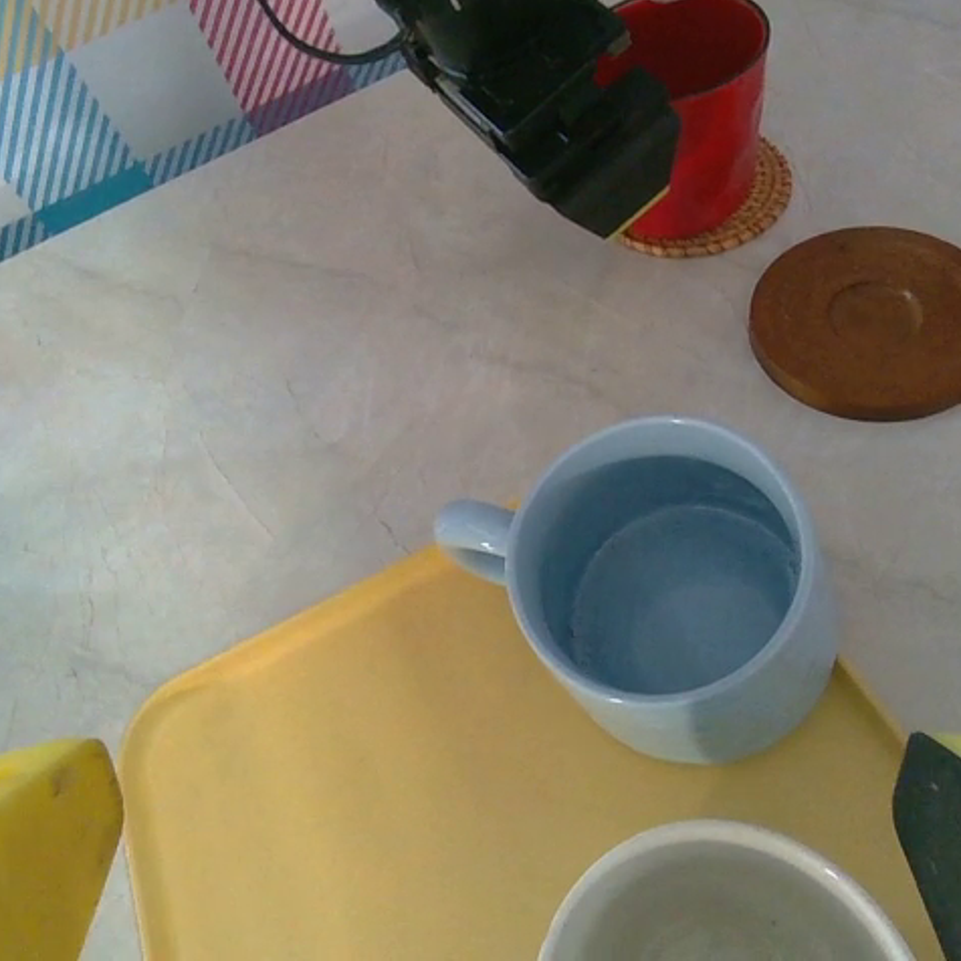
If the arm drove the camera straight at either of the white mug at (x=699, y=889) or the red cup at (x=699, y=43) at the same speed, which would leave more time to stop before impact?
the red cup
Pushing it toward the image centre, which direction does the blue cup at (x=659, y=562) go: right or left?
left
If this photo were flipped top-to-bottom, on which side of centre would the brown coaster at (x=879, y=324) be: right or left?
right
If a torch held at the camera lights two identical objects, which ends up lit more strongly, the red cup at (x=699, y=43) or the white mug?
the white mug
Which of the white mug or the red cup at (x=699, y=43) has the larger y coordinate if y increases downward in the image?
the white mug
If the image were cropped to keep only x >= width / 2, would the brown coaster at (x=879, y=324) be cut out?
no
